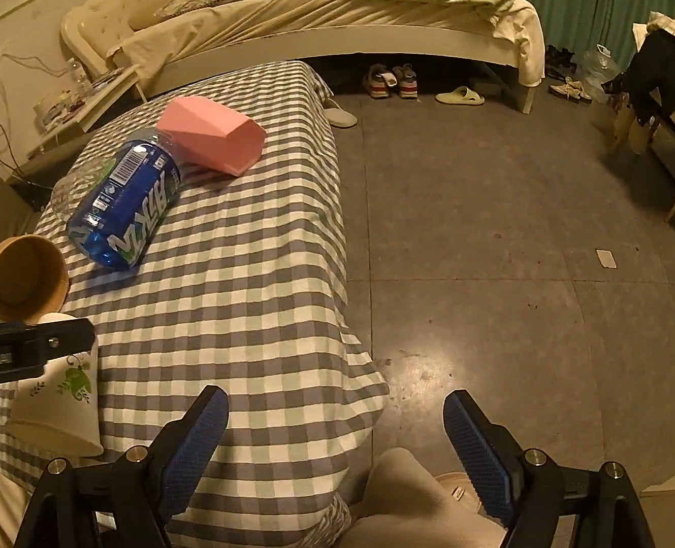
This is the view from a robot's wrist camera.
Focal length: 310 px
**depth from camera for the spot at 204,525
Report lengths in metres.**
about 0.114 metres

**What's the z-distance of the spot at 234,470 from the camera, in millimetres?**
about 131 millimetres

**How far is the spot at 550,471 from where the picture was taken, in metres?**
about 0.055 metres

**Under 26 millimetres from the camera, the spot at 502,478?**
no

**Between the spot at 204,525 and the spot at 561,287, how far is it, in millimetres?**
about 927 millimetres

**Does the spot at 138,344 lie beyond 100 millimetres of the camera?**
yes

